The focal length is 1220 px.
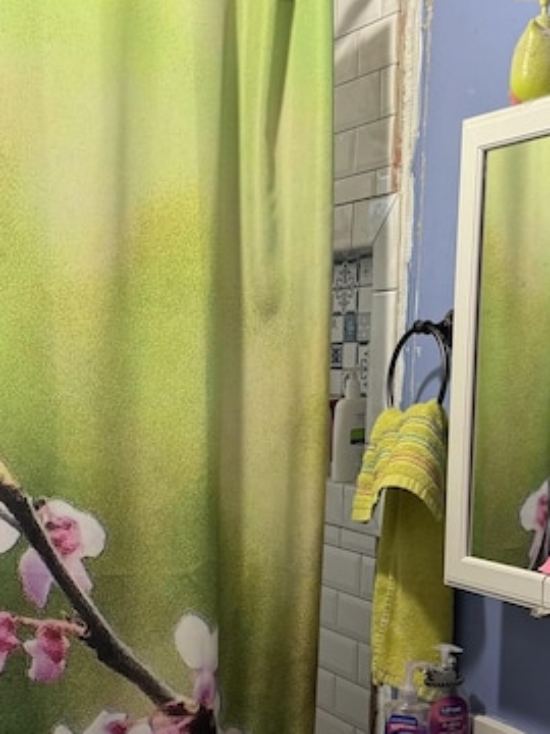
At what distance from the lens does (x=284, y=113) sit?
1.95 metres

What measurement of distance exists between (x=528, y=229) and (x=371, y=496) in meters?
0.47

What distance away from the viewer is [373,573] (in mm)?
2051

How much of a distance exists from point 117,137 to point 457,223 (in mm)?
509

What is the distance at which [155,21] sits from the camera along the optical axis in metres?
1.86

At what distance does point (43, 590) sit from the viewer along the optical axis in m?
1.77

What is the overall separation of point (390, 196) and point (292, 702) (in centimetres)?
84

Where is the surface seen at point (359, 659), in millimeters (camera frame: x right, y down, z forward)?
(148, 510, 2083)

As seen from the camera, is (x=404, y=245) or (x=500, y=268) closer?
(x=500, y=268)

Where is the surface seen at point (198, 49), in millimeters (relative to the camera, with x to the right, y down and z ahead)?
(-113, -460, 1871)

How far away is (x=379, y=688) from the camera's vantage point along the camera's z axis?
1986mm

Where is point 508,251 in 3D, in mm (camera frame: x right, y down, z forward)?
(310, -149, 1659)

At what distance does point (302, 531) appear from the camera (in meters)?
1.94

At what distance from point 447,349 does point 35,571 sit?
2.30ft

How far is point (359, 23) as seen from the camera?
2147 millimetres

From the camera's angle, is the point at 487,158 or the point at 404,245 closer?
the point at 487,158

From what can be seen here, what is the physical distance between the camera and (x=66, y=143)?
1798 mm

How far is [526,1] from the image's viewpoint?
1734 millimetres

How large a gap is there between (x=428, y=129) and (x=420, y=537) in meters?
0.63

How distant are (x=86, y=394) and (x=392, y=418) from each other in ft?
1.51
